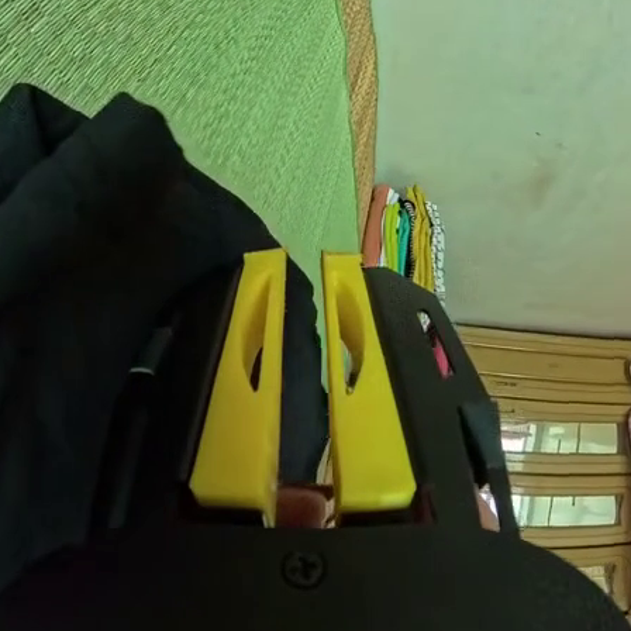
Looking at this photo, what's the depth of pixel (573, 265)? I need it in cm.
146.6 cm
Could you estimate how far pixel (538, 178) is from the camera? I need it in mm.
1062 mm
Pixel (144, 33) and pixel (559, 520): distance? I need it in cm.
251.1 cm
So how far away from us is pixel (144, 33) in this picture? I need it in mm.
132 mm
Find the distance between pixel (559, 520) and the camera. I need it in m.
1.788 m
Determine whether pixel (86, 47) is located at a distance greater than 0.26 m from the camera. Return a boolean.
False
